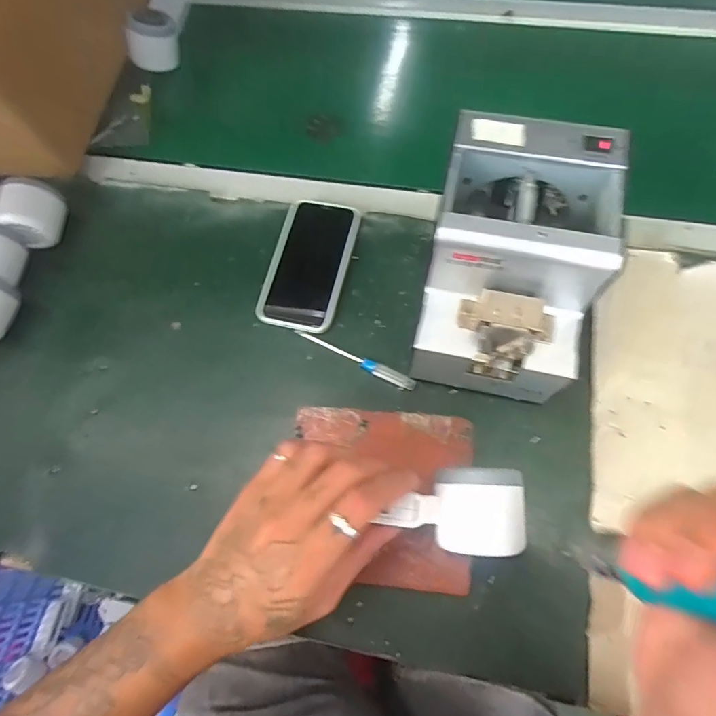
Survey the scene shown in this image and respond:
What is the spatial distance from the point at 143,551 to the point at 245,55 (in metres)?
0.862

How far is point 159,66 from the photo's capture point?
0.595 meters

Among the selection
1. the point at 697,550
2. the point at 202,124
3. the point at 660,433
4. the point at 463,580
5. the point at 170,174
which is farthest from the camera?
the point at 202,124

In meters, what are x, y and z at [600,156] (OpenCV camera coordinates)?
(0.176, -0.147, 0.329)

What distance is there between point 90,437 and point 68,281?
0.172 meters

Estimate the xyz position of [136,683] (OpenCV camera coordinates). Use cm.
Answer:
(-13.0, 19.1, 26.4)

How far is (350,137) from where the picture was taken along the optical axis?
1.106 metres

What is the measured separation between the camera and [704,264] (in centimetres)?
44.7

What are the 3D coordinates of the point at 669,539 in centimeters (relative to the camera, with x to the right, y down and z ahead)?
(12.2, 7.1, 17.6)

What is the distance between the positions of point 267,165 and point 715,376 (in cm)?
90.6

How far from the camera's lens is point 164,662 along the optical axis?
10.60 inches

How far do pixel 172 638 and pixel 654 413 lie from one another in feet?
1.357

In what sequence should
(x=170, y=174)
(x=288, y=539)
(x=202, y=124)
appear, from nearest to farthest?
(x=288, y=539), (x=170, y=174), (x=202, y=124)

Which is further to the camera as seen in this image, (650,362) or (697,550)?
(650,362)

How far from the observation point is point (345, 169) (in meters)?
1.155

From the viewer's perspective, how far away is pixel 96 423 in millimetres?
439

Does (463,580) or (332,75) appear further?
(332,75)

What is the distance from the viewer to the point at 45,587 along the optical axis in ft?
3.171

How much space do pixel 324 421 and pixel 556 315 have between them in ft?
0.667

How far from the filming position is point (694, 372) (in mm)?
411

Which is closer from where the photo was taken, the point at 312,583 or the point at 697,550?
the point at 697,550

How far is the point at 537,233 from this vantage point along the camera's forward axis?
309 mm

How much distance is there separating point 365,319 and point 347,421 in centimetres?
12.2
